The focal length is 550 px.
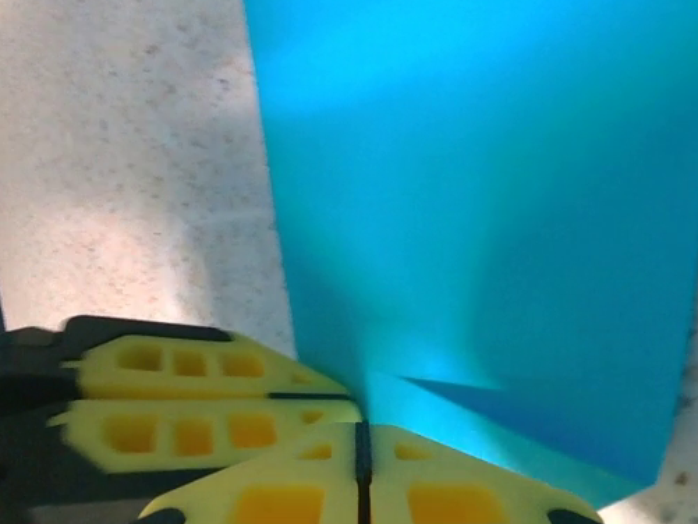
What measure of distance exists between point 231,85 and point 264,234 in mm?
43

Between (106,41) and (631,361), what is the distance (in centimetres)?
22.1

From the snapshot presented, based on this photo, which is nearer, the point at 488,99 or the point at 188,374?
the point at 488,99

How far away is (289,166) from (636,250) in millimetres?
86

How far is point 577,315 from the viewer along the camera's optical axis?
0.09 m

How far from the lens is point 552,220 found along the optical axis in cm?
8.6

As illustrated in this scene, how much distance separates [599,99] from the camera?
0.252 ft

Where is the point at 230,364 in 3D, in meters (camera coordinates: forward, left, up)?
(0.136, 0.029, -0.025)

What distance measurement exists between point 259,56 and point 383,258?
0.06m

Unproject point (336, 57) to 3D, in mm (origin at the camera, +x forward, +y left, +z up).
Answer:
(117, 3, 44)

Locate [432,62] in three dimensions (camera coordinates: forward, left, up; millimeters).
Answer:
(97, -15, 36)

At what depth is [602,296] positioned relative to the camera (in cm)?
8.2

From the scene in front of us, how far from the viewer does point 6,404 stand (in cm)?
11.0

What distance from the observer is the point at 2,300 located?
0.56 metres

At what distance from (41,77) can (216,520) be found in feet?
1.02

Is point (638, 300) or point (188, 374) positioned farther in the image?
point (188, 374)

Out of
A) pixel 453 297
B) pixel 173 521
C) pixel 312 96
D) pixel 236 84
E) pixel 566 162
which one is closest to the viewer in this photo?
pixel 173 521

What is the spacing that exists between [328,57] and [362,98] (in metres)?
0.01

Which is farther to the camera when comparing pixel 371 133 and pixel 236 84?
pixel 236 84

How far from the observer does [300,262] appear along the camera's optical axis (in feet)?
0.47

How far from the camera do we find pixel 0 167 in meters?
0.43

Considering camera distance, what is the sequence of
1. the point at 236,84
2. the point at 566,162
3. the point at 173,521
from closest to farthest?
the point at 173,521
the point at 566,162
the point at 236,84

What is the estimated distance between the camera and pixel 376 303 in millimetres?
122
